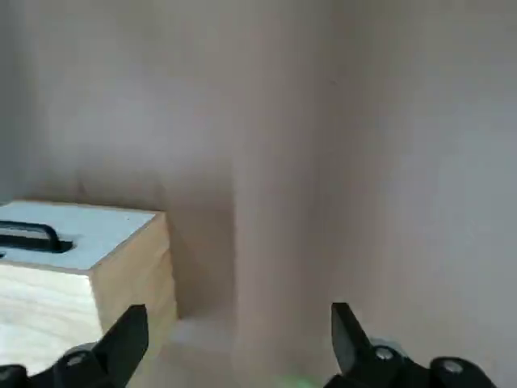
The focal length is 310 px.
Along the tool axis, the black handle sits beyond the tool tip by 29.5 cm.
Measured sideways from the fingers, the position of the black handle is 30.1 cm left.
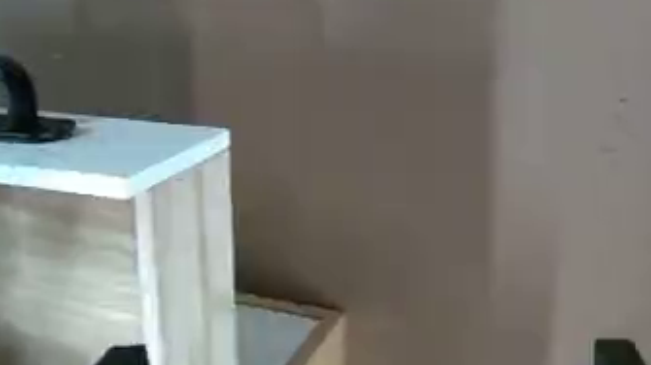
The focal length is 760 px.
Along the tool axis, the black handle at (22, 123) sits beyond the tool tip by 18.9 cm.
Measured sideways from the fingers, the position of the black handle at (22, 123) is 17.4 cm left.
